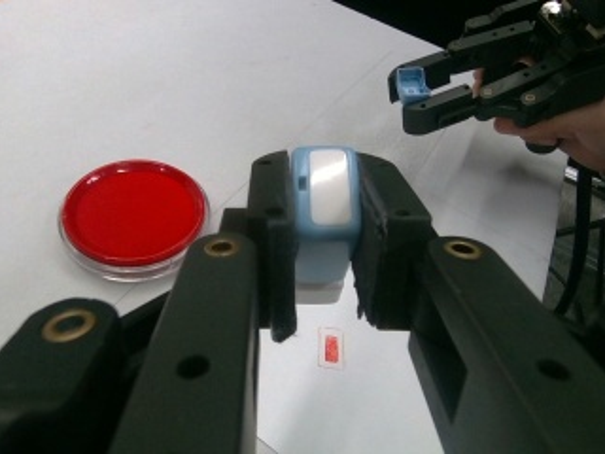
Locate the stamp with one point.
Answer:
[322,222]

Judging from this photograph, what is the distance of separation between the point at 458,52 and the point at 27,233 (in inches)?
10.78

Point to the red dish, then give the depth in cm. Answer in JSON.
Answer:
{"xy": [135, 216], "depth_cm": 22.2}

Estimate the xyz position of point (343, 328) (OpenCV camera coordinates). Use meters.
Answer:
(0.022, 0.054, 0.221)

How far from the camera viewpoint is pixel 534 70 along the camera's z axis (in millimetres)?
235

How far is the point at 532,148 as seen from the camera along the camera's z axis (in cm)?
32.2

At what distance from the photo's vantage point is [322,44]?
1.387 ft

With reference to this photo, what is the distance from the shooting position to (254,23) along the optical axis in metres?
0.42

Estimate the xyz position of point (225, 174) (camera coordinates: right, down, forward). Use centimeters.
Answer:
(-5.2, -3.5, 27.6)

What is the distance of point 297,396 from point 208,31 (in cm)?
34.6

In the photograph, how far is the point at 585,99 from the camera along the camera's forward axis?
234 mm

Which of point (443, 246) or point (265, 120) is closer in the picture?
point (443, 246)

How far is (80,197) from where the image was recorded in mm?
221

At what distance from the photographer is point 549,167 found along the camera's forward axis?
363 mm

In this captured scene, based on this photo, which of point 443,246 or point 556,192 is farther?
point 556,192

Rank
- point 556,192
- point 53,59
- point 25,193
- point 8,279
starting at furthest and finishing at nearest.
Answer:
point 556,192 → point 53,59 → point 25,193 → point 8,279

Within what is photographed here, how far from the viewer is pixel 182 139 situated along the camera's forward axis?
0.29 metres

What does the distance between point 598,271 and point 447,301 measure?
137.7 centimetres

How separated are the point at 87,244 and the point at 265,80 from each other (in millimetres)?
222
